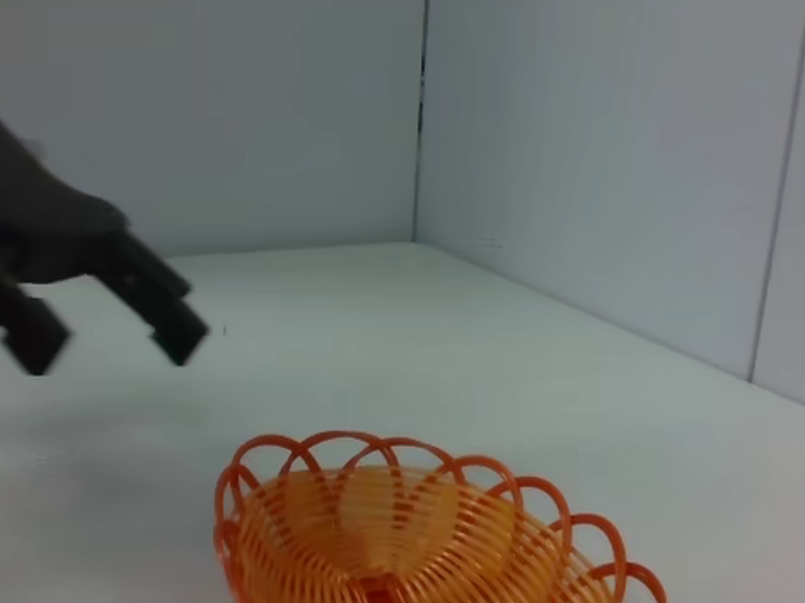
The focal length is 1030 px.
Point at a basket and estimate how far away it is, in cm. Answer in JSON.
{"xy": [406, 590], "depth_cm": 35.9}
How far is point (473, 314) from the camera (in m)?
0.726
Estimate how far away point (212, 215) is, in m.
0.865
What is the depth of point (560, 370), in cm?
61.4
